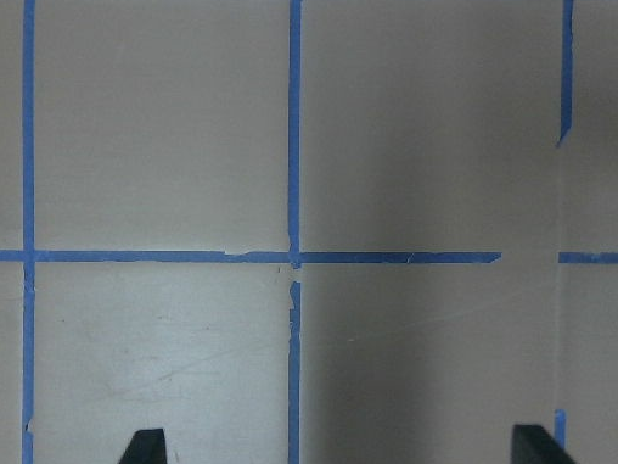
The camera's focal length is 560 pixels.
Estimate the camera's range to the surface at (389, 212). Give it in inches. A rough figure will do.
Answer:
20 inches.
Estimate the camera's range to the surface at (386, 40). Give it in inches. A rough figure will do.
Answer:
20 inches.
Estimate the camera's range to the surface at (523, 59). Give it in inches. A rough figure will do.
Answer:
20 inches.
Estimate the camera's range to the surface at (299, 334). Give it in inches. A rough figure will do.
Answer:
20 inches.
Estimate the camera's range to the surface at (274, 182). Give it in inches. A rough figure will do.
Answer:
20 inches.
